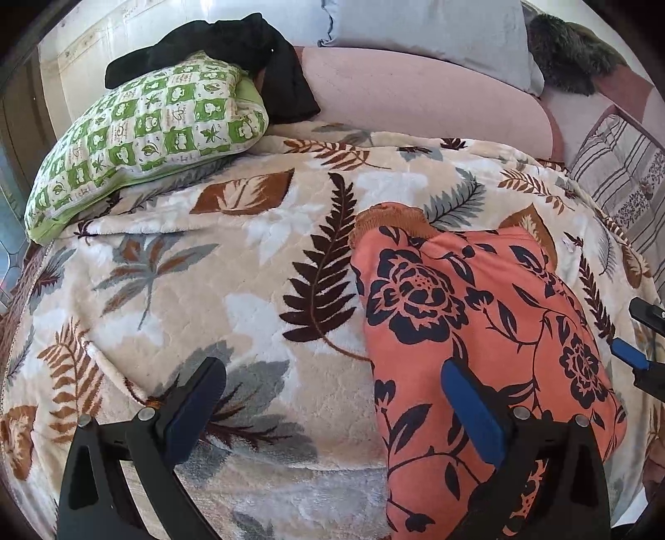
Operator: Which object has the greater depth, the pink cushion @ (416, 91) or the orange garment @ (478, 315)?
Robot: The pink cushion.
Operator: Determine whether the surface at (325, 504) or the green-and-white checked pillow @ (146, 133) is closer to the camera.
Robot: The surface at (325, 504).
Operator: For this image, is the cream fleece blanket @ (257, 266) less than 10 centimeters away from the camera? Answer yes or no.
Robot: No.
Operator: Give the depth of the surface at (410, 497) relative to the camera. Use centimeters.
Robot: Roughly 8.4 centimeters.
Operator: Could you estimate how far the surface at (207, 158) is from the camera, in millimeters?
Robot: Roughly 308 millimeters.
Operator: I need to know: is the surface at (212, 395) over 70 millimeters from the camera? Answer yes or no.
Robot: Yes.
